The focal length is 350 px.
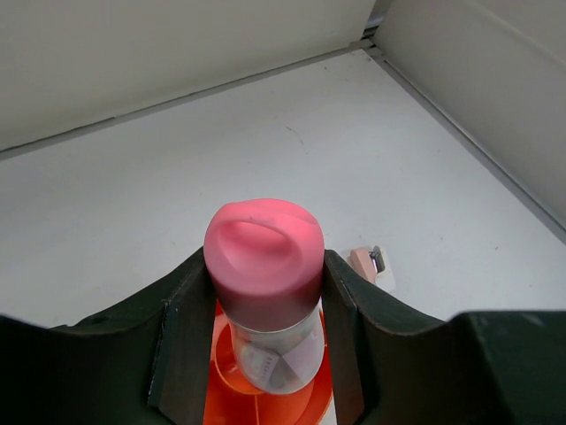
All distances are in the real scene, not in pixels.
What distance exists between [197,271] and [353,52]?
2.226ft

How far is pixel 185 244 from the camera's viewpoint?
422 mm

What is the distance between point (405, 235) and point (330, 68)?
350mm

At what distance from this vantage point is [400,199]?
1.690ft

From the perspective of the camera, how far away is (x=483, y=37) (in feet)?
1.90

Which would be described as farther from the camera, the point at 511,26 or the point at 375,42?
the point at 375,42

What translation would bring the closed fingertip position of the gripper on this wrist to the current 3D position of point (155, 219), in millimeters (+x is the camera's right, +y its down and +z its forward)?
(-157, -14, 283)

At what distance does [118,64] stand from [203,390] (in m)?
0.47

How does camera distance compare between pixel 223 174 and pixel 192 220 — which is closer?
pixel 192 220

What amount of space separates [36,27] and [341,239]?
0.43 meters

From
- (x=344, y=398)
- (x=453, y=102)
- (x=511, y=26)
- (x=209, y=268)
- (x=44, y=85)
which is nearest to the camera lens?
(x=344, y=398)

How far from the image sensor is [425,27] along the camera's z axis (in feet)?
2.15

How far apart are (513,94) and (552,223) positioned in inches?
8.81

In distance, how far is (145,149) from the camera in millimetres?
481

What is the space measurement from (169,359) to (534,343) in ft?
0.23

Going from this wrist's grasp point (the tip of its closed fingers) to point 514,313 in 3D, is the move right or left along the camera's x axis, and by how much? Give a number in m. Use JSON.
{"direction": "right", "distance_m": 0.029}

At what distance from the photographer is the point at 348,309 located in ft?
0.28

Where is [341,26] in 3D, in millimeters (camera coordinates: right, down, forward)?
(105, -358, 644)

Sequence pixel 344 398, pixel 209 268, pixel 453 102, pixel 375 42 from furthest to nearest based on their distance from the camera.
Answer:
pixel 375 42 > pixel 453 102 > pixel 209 268 > pixel 344 398

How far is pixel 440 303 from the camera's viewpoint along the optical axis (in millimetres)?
443

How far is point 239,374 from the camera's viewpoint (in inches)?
10.18

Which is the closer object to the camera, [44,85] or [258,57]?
[44,85]

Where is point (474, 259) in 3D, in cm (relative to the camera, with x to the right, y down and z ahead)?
(26.7, 6.0, 48.5)

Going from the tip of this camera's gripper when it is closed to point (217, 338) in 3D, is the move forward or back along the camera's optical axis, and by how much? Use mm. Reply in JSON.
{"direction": "forward", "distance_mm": 116}

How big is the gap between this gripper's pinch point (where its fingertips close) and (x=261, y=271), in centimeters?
3.7

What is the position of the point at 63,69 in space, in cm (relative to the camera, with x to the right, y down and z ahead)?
(-27.3, -18.1, 42.0)

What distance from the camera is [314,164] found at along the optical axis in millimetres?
520
